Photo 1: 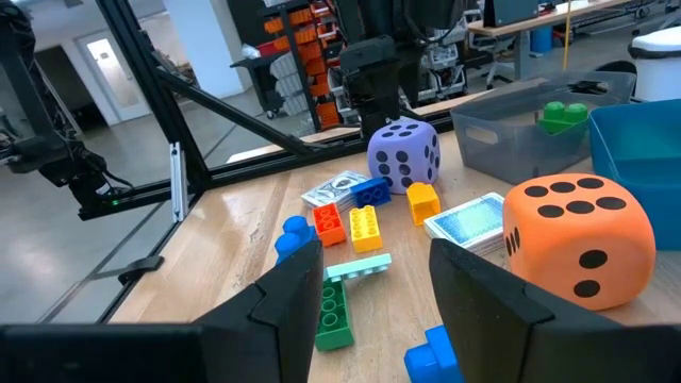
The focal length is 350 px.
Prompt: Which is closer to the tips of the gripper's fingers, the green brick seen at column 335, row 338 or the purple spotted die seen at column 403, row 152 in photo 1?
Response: The green brick.

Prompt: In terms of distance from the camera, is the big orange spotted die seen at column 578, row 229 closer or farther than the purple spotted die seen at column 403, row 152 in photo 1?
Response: Closer.

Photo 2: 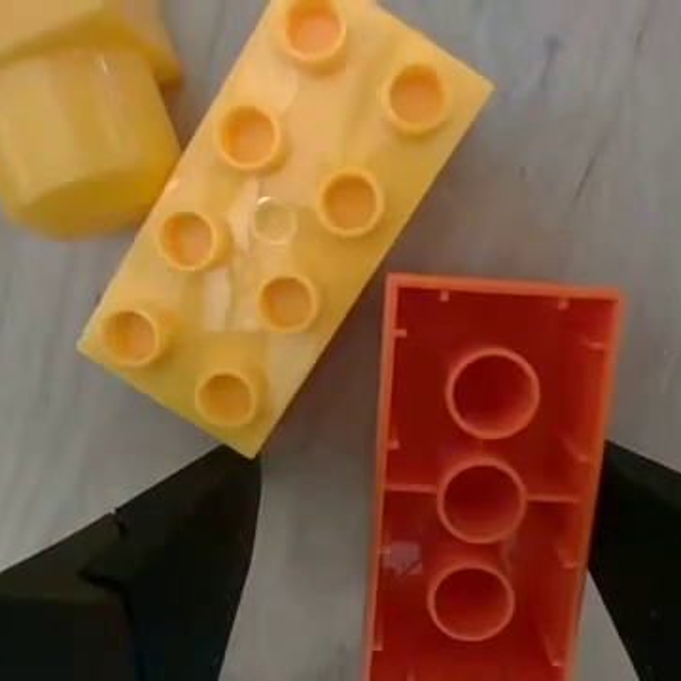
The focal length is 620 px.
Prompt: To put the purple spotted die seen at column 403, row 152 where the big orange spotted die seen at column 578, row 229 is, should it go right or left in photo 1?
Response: Right.

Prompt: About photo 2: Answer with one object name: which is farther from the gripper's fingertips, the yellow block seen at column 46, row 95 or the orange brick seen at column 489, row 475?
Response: The yellow block.

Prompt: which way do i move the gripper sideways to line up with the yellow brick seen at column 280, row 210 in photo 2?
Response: Left.

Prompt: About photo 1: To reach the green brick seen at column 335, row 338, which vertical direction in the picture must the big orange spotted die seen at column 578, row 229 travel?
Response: Down.

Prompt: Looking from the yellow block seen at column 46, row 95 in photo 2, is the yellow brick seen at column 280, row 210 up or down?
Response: Down.

